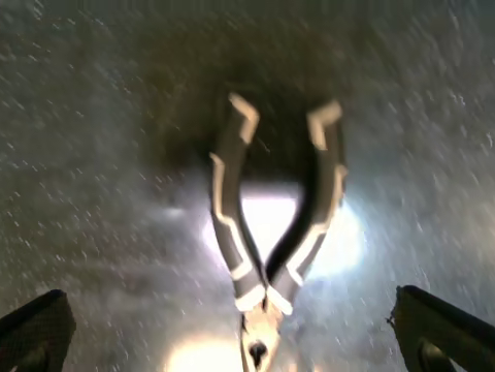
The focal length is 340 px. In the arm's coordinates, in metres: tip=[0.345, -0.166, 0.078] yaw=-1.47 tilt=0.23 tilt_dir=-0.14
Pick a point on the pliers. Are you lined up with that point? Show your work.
Pliers: pixel (265, 293)
Where the gripper would land: (226, 241)
Gap right in the image ≈ 0.018 m
Gap up in the image ≈ -0.029 m
Image right, in the arm's axes = (cos(yaw), sin(yaw)) = (cos(-1.47), sin(-1.47)) = (0.101, -0.995)
Image up, in the arm's axes = (-sin(yaw), cos(yaw)) = (0.995, 0.101)
Move = gap right × image right + gap up × image up = 0.018 × (0.101, -0.995) + (-0.029) × (0.995, 0.101) = (-0.027, -0.021) m
Target = tip + move = (0.345, -0.166) + (-0.027, -0.021) = (0.318, -0.187) m
Distance to move = √((-0.027)² + (-0.021)²) = 0.034 m
Lined up (within 0.02 m)? 0.034 ≥ 0.02, so no
